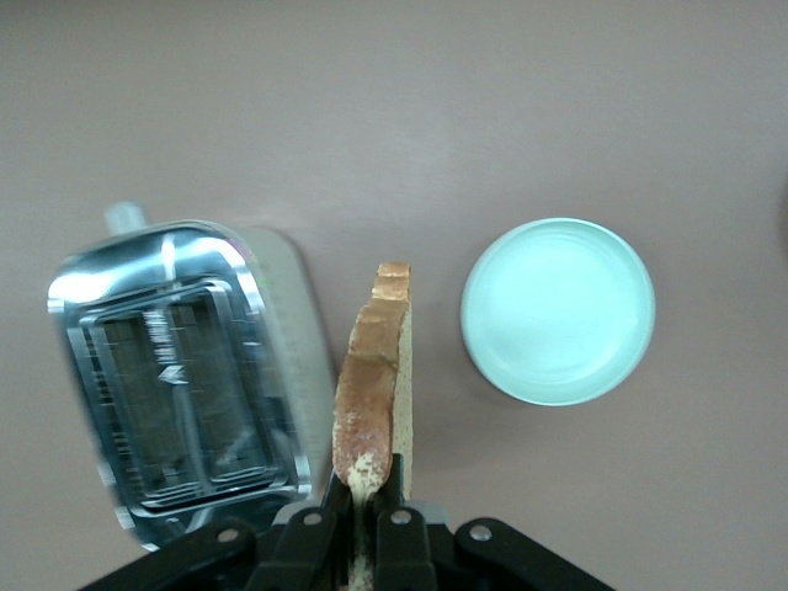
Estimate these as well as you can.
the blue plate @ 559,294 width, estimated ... 20.3 centimetres.
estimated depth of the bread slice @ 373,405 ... 13.6 centimetres.
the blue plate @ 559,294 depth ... 51.3 centimetres.
